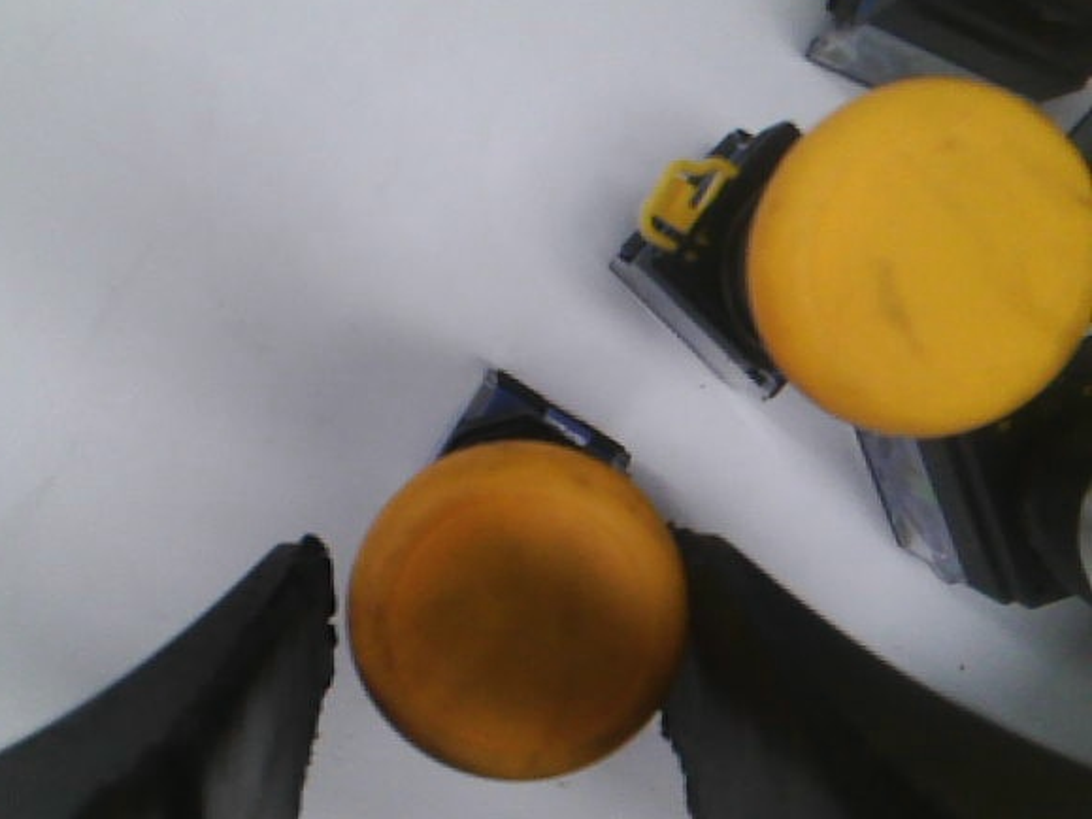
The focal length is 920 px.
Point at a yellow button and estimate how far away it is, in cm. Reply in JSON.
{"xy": [923, 231], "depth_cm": 10.5}
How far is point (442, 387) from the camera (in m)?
0.176
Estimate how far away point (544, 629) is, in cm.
10.5
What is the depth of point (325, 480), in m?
0.178
